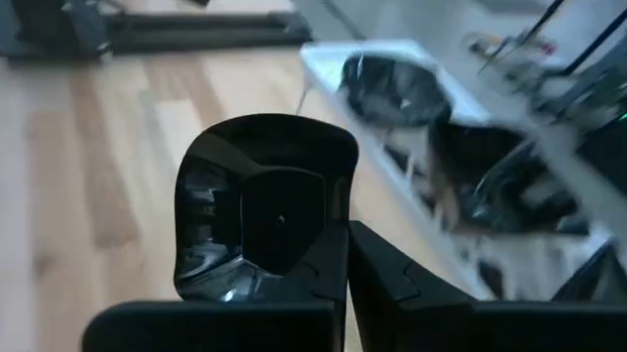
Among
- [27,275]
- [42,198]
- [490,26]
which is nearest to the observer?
[27,275]

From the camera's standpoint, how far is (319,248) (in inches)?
3.22

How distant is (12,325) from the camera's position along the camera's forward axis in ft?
0.764

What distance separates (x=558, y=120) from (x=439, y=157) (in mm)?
2944

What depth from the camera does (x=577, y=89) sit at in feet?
8.354

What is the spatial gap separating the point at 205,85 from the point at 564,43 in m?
3.629

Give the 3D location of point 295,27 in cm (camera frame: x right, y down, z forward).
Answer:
(-3.1, -25.2, 55.7)

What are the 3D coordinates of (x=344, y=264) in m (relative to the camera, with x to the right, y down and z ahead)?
(0.007, 0.020, 0.073)

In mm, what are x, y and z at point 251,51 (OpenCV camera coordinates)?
(-98, -198, 523)

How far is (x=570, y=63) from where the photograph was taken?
9.394ft

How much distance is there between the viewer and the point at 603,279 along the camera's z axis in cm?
17.3

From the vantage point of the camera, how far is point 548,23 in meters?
3.041

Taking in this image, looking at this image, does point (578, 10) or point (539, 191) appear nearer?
point (539, 191)

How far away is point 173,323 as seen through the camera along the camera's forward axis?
35 mm

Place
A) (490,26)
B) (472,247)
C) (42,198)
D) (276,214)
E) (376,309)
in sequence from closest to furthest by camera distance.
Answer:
(376,309) < (276,214) < (472,247) < (42,198) < (490,26)

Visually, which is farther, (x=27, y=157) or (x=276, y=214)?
(x=27, y=157)

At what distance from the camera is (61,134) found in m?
0.339

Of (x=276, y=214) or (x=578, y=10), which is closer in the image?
(x=276, y=214)

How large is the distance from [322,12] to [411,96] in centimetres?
292.0

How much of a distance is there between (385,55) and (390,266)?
0.709ft

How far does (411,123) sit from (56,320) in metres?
0.297

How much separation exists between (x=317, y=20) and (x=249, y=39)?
2451 millimetres

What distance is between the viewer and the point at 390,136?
230 mm
